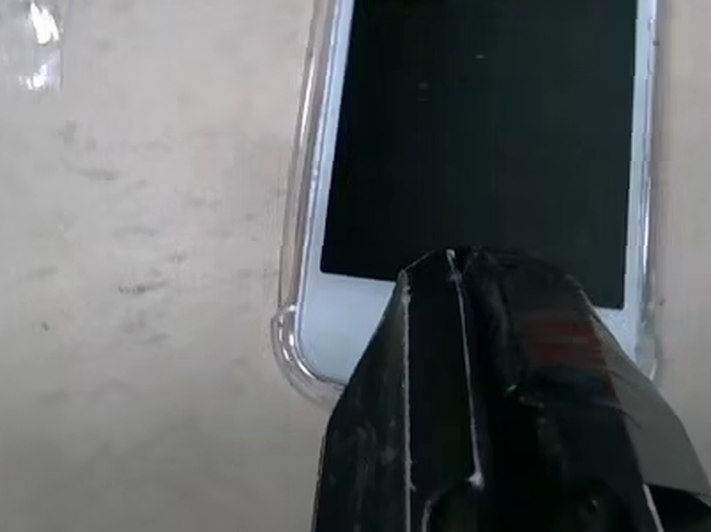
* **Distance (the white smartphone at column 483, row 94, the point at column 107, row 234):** 6 cm
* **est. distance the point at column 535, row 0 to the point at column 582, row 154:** 3 cm
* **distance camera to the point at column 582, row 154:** 11 cm
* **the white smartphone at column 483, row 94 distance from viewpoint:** 11 cm
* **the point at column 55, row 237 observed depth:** 11 cm
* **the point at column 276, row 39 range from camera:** 11 cm
